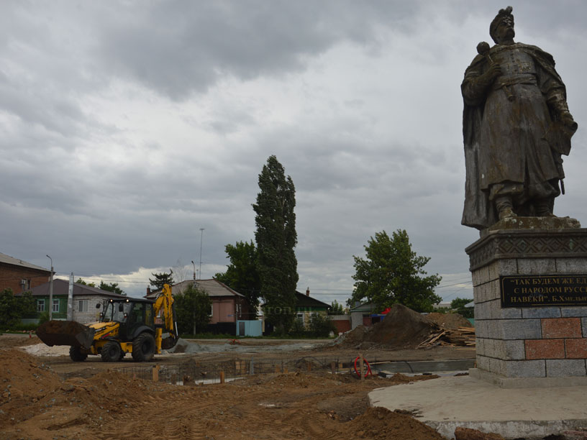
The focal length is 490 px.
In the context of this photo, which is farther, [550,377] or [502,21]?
[502,21]

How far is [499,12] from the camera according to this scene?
7128 millimetres

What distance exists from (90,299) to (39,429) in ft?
152

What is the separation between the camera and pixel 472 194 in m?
7.28

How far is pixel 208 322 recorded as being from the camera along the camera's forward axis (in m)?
43.9

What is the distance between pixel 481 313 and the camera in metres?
6.82

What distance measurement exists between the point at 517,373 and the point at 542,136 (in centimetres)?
314

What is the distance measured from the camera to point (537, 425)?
4378mm

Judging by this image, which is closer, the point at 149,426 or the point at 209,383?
the point at 149,426

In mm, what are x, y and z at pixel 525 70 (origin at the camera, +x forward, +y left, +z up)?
(6755, -3198, 2066)

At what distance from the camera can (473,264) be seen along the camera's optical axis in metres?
7.18

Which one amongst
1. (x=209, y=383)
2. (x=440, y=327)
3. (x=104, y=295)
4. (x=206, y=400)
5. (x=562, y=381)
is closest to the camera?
(x=562, y=381)

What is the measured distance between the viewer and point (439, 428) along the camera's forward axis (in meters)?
4.59

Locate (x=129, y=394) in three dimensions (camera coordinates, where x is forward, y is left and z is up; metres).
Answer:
(9.17, 3.06, -3.25)

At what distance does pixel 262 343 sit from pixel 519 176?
28.4 m

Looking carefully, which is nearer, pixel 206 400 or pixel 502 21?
pixel 502 21

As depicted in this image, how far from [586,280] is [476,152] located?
242 centimetres

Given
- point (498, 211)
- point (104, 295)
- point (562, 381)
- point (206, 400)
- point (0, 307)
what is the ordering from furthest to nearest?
point (104, 295)
point (0, 307)
point (206, 400)
point (498, 211)
point (562, 381)

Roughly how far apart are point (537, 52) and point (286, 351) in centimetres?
2201

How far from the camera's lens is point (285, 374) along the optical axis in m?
12.3

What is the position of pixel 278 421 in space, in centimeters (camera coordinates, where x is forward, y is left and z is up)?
(705, 22, -290)

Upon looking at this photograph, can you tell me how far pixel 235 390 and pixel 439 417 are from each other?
6611 millimetres

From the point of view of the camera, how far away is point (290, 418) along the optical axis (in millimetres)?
7078
